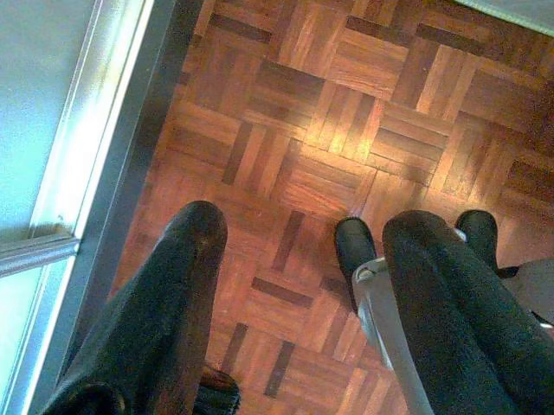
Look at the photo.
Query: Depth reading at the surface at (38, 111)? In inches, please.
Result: about 18.7 inches
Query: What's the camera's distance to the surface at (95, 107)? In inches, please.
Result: about 20.5 inches
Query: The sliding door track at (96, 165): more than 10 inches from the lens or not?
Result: yes
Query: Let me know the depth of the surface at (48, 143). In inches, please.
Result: about 19.9 inches
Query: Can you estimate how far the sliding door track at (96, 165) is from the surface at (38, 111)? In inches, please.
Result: about 4.0 inches
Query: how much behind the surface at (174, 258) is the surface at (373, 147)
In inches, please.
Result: about 21.7 inches
